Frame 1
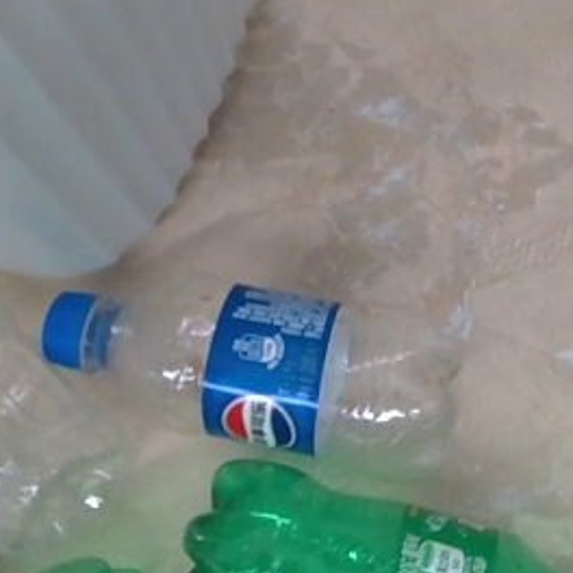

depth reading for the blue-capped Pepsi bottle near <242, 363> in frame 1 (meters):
0.299
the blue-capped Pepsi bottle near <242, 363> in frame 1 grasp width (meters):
0.054
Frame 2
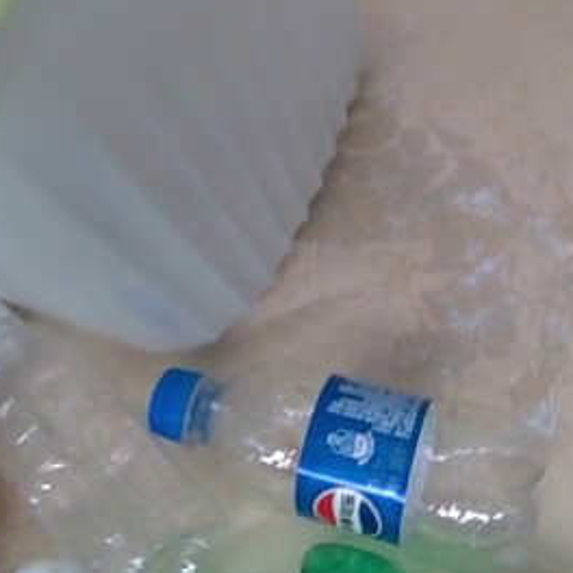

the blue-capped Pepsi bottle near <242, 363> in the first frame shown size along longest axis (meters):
0.154
